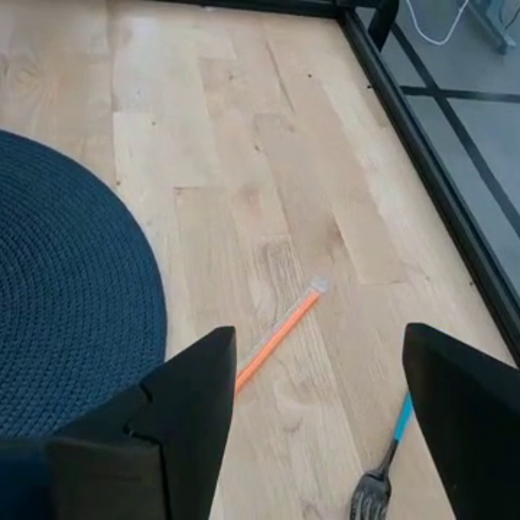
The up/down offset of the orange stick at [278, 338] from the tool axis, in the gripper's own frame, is 118 mm down.
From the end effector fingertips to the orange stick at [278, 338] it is 239 mm.
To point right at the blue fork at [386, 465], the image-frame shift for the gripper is down.
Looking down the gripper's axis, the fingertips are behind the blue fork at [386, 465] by 144 mm.
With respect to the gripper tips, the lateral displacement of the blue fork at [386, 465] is 64 mm to the right.
